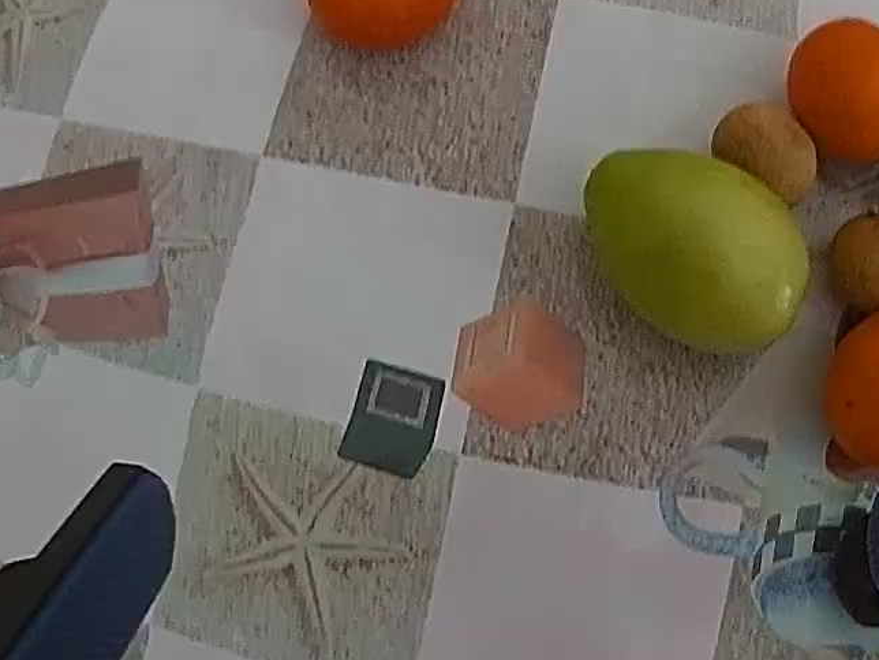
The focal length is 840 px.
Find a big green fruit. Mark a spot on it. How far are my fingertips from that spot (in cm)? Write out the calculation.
Where the fingertips would meet: pixel (512, 443), depth ~ 13.1 cm
Big green fruit: pixel (695, 248), depth ~ 16.3 cm
Ahead = object depth - fingertip depth = 16.3 - 13.1 = 3.2 cm
Right of the fingertips ~ 3.6 cm
Down from the fingertips ~ -3.0 cm
Distance = sqrt(ahead**2 + right**2 + down**2) = sqrt(3.2**2 + 3.6**2 + (-3.0)**2) = 5.7 cm
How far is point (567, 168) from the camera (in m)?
0.20
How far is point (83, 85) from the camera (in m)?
0.22
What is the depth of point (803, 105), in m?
0.19
